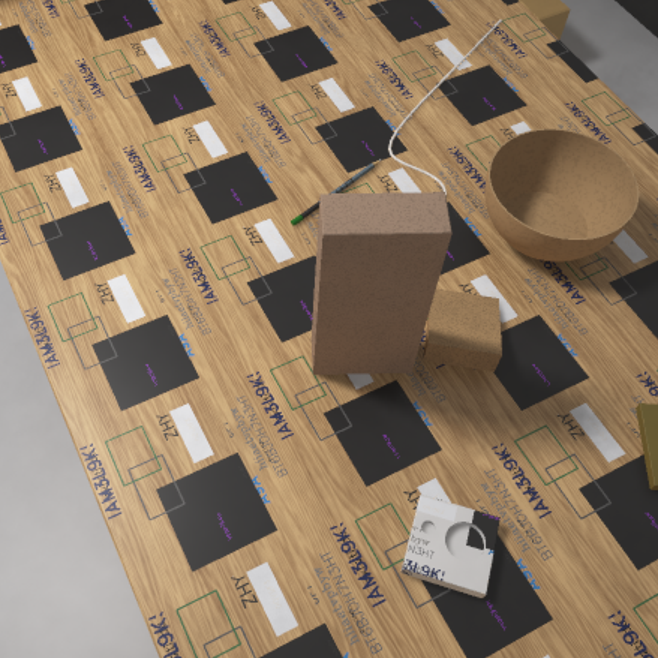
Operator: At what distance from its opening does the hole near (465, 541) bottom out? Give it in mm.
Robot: 7mm.
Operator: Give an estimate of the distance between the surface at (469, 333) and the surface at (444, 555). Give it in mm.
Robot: 226mm.
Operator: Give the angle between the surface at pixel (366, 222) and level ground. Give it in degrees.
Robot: 0°.
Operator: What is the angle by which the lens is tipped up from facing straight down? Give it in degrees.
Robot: 33°.
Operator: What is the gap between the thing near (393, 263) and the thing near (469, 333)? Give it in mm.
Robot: 13mm.
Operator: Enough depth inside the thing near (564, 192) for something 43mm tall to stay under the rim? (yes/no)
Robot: Yes.
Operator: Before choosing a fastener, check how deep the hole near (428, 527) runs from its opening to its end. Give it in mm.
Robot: 5mm.
